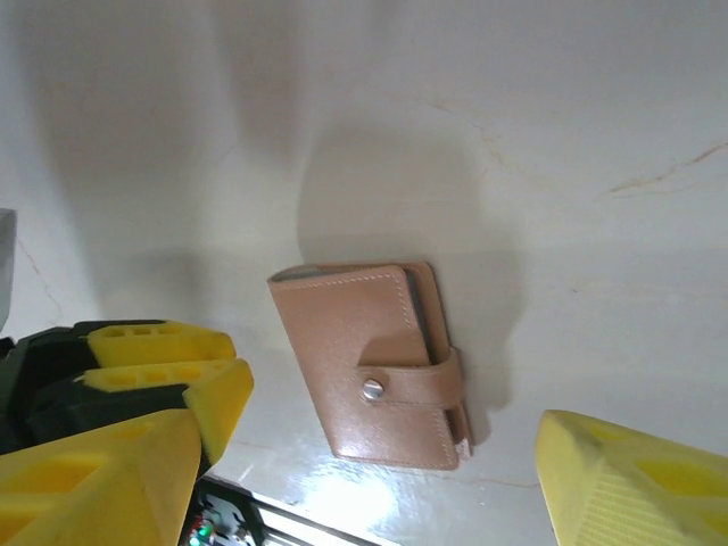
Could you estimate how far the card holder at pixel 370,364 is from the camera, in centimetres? 19.6 cm.
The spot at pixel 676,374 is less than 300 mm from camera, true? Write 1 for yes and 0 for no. 1
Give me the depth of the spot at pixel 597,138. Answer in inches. 5.2 in.
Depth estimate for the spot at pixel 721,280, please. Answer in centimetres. 13.3 cm.
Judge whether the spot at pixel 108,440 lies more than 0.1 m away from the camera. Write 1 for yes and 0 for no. 0
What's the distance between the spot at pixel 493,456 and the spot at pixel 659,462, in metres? 0.150 m.
